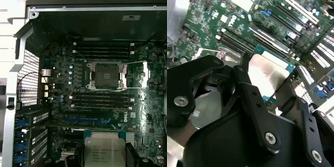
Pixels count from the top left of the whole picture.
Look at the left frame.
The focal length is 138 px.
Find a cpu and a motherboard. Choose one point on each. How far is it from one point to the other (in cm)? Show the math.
Cpu: at (105, 150), depth ≈ 13.2 cm
Motherboard: at (143, 114), depth ≈ 35.2 cm
Gap across the image ≈ 13.2 cm
Depth gap = 35.2 − 13.2 = 22.0 cm
Straight-line distance = √(gap across the image² + depth gap²) = √(13.2² + 22.0²) = 25.7 cm
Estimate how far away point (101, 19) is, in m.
0.27
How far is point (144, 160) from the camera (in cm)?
10.4
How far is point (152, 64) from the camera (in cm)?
35.8
